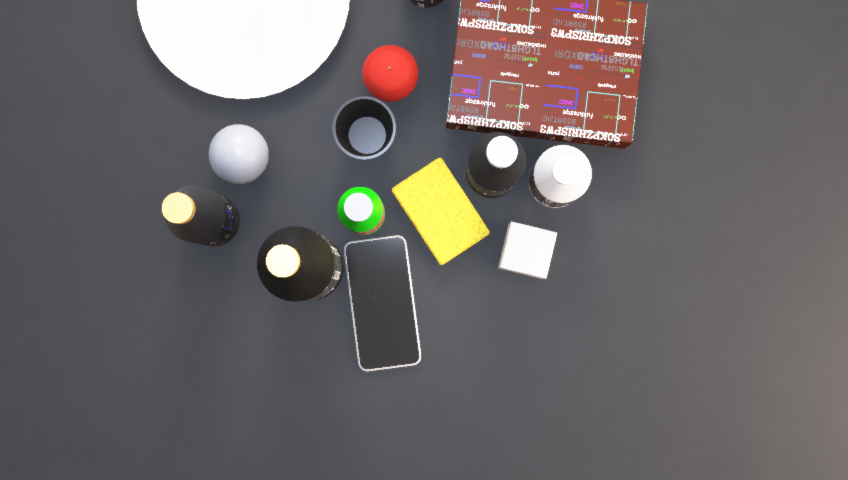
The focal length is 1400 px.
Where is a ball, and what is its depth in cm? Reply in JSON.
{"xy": [238, 154], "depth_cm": 153.5}
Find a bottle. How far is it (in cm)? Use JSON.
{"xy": [559, 176], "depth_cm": 145.5}
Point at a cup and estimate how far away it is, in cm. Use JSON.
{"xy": [364, 127], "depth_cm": 159.8}
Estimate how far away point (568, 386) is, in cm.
158.9
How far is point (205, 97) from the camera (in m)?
1.605
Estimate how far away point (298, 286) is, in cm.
137.8
